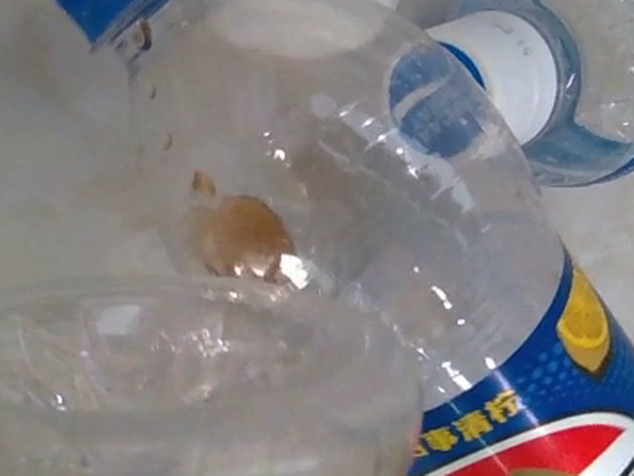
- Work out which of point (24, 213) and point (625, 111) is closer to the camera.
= point (24, 213)
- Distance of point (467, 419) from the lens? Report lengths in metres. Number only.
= 0.124
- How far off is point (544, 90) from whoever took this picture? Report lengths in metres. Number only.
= 0.156
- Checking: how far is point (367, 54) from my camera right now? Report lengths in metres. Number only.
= 0.126
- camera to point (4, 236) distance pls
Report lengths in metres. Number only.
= 0.124
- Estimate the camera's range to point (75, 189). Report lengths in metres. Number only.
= 0.134
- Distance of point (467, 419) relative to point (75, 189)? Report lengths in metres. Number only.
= 0.084
